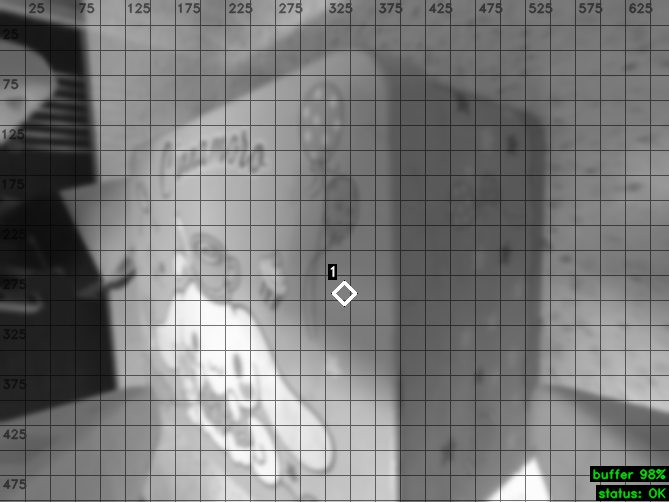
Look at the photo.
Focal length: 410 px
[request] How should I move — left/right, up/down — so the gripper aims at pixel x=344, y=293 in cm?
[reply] right 0.0, then up 2.5
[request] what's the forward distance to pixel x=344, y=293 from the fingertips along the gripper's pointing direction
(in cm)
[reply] 0.8
